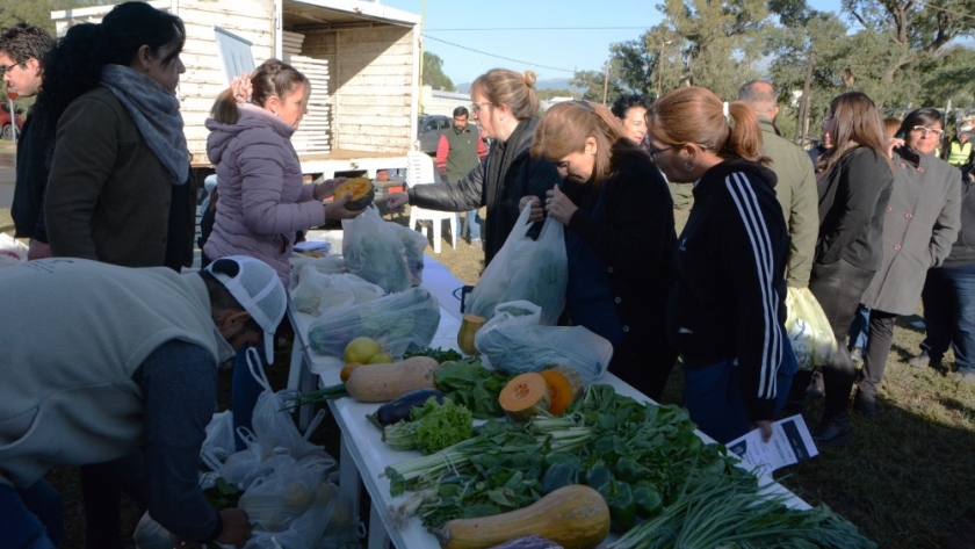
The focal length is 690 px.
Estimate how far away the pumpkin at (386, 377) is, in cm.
219.5
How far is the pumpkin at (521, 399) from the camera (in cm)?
198.9
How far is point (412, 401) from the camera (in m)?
2.00
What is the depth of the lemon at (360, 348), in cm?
247.7
